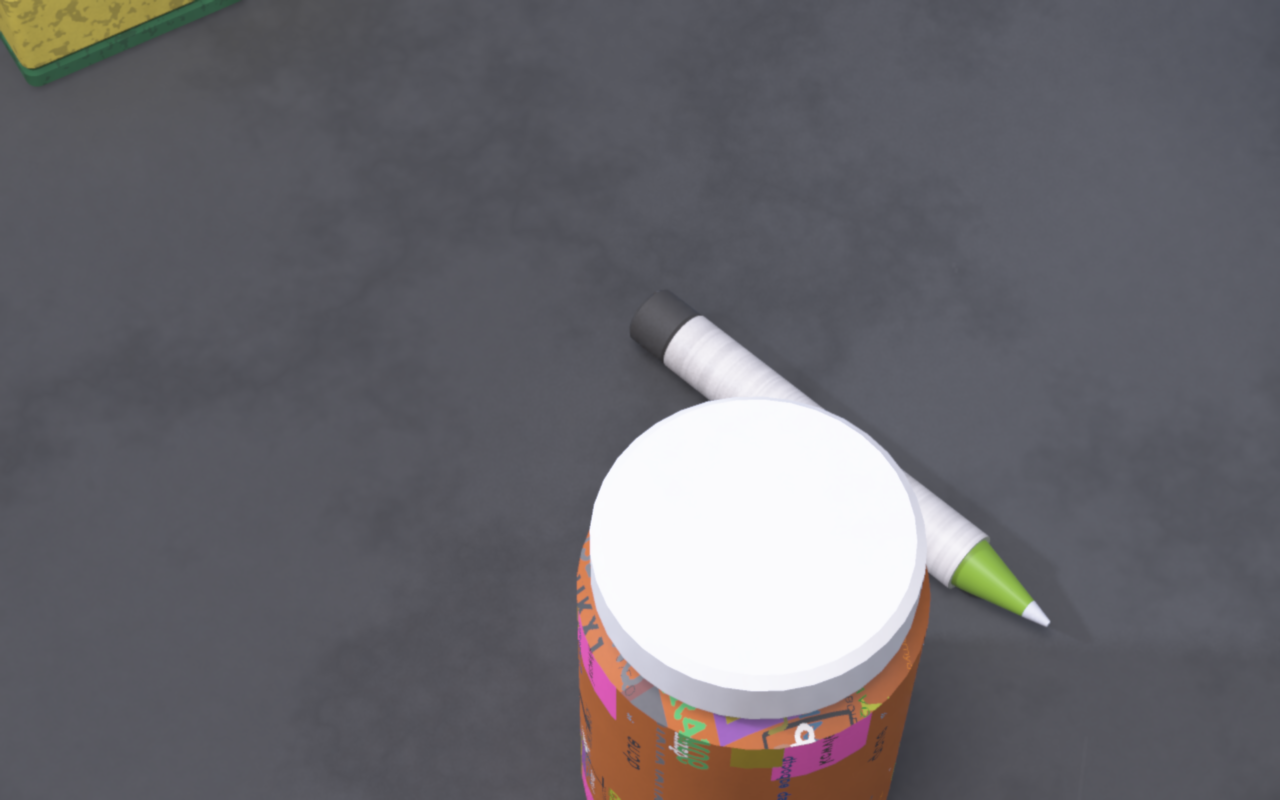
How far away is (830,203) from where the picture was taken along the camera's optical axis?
0.592 meters

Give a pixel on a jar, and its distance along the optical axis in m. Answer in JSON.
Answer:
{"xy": [749, 610], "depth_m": 0.419}

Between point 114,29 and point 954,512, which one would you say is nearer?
point 954,512

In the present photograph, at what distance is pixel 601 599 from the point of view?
425 millimetres

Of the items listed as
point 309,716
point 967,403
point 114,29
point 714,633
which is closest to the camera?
point 714,633

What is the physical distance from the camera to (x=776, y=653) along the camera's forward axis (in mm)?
415

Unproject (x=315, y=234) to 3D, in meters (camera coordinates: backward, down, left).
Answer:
(-0.585, -0.040, 0.078)

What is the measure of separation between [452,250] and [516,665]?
0.111 m

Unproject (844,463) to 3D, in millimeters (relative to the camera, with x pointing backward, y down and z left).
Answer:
(-435, 11, -36)

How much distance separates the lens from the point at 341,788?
0.509 metres

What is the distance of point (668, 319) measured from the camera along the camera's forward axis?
55.6 centimetres

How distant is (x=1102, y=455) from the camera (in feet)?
1.818

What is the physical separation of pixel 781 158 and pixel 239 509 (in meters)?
0.159

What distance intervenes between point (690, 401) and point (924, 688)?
8.7cm

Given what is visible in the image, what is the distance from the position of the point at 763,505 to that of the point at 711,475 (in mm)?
11

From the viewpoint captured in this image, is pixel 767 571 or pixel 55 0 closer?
pixel 767 571

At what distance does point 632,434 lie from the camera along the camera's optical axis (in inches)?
21.89

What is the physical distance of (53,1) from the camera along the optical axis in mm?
588
